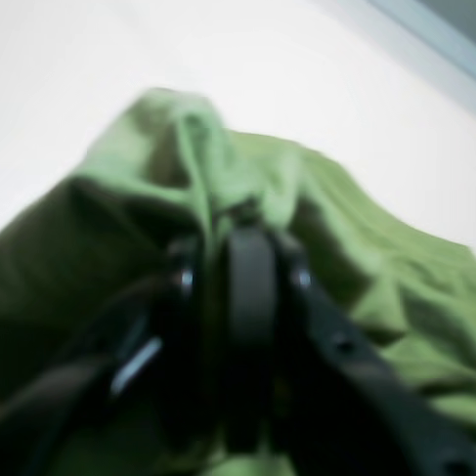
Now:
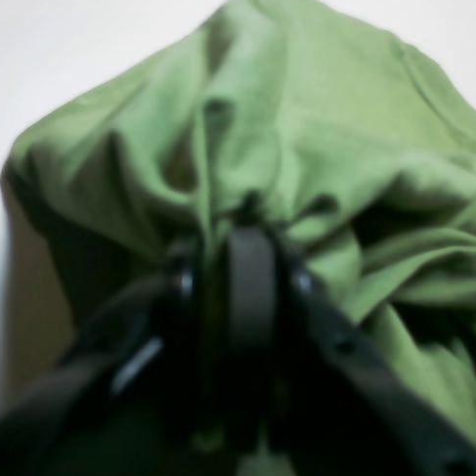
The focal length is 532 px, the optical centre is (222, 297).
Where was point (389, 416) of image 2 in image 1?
on the gripper
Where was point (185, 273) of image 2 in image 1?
on the gripper
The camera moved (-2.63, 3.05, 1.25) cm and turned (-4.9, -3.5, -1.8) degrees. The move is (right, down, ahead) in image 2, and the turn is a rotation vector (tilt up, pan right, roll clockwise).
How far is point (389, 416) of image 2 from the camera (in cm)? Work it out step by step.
Match in image 1: it moves with the camera, so can't triangulate
Depth ≈ 6.9 cm
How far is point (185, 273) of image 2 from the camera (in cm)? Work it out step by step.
Match in image 1: it moves with the camera, so can't triangulate
Depth ≈ 10.2 cm
